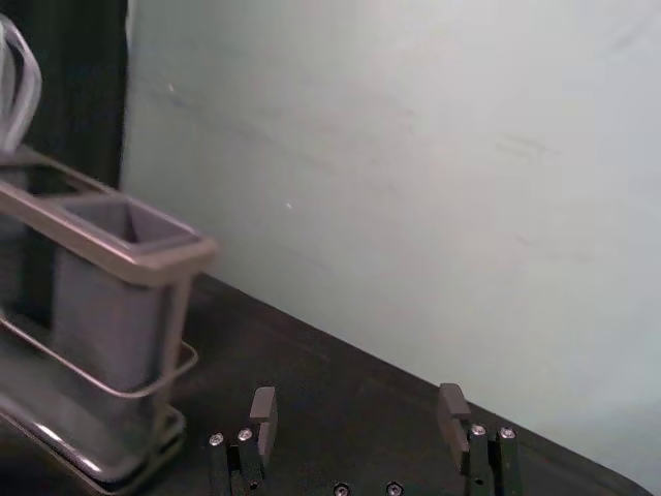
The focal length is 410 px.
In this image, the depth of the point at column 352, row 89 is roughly 0.70 metres.
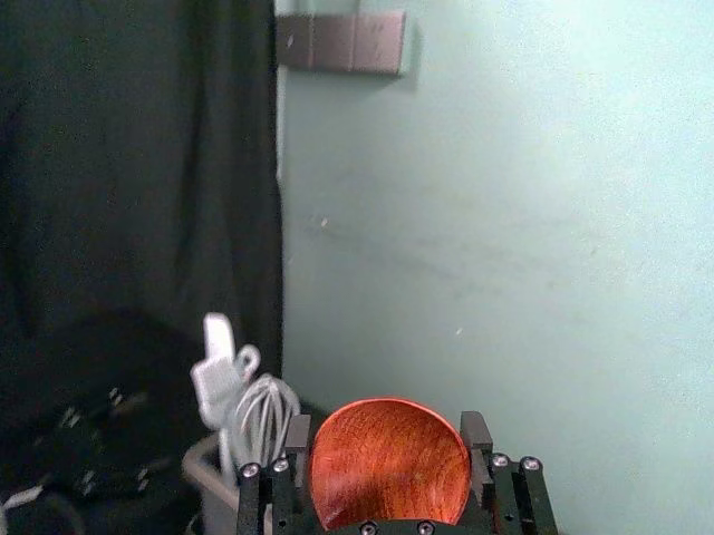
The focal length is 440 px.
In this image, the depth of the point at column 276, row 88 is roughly 0.86 metres.
